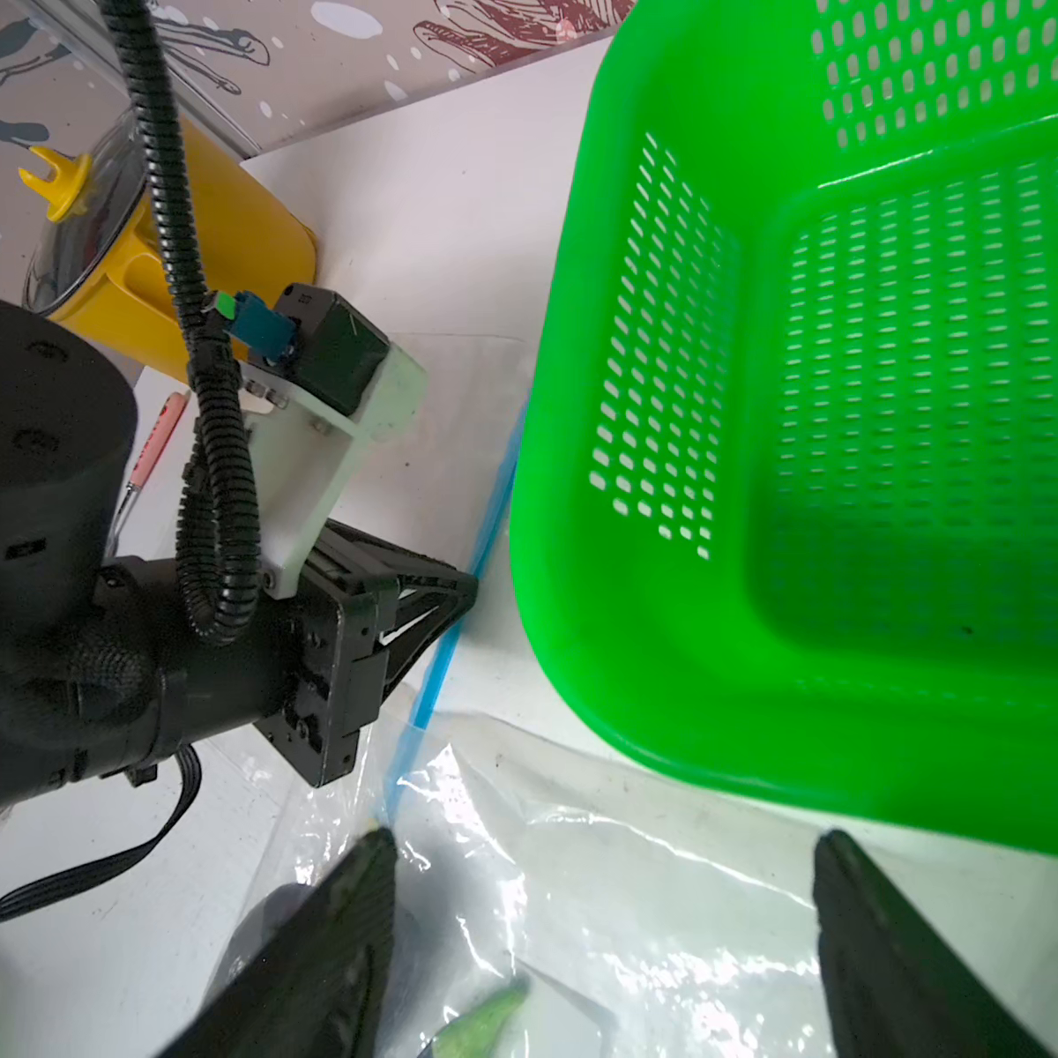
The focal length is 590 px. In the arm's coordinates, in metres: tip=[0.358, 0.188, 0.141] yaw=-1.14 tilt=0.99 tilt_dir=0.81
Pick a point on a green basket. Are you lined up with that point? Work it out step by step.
Green basket: at (882, 589)
Going straight down, the gripper lands at: (793, 837)
Error right in the image: about 0.041 m
Error up in the image: about 0.072 m
Image right, in the arm's axes = (cos(yaw), sin(yaw)) = (cos(-1.14), sin(-1.14)) = (0.418, -0.909)
Image up, in the arm's axes = (-sin(yaw), cos(yaw)) = (0.909, 0.418)
Move = error right * image right + error up * image up = 0.041 * (0.418, -0.909) + 0.072 * (0.909, 0.418) = (0.083, -0.007) m
Target = tip + move = (0.358, 0.188) + (0.083, -0.007) = (0.441, 0.181) m
Length of the move = sqrt(0.083^2 + (-0.007)^2) = 0.083 m
Lined up (within 0.02 m)? 0.083 >= 0.02, so no
